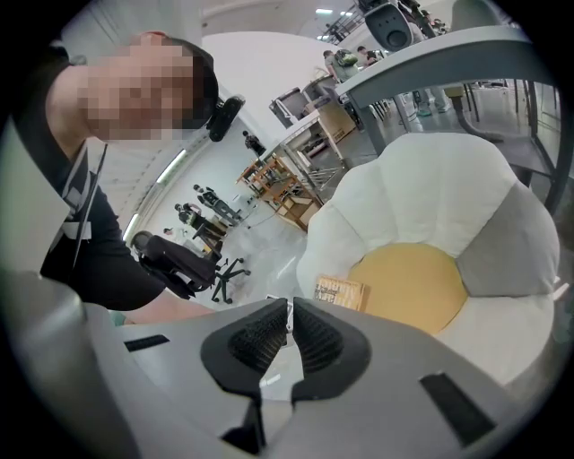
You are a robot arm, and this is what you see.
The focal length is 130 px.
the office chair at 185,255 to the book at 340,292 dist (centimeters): 124.8
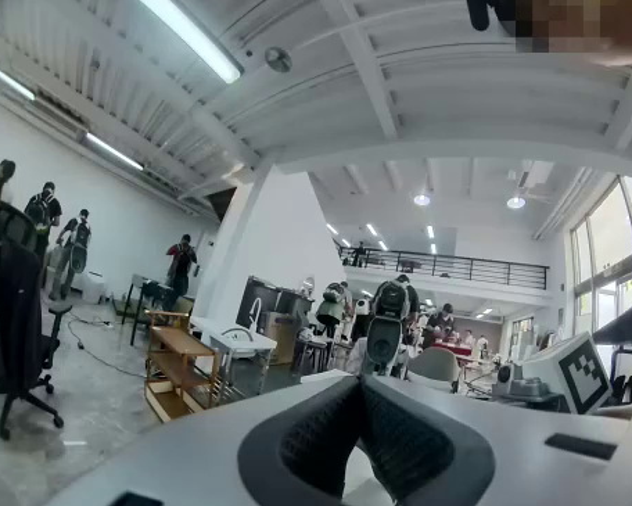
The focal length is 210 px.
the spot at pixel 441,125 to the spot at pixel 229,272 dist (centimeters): 256.1
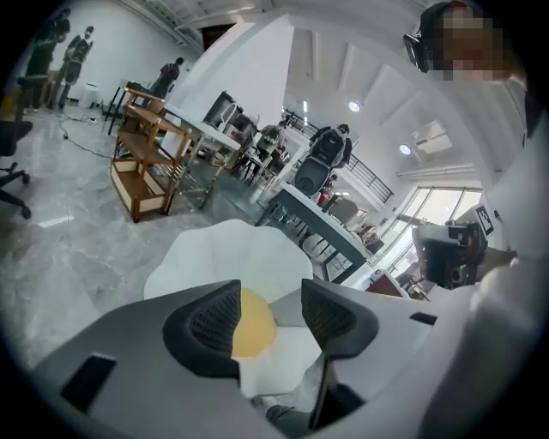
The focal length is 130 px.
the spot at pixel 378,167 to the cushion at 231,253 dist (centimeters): 859.6
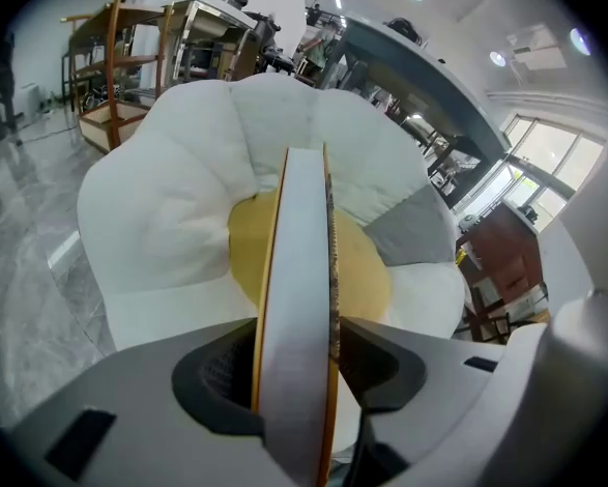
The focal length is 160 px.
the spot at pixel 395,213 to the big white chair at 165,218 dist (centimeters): 56.0
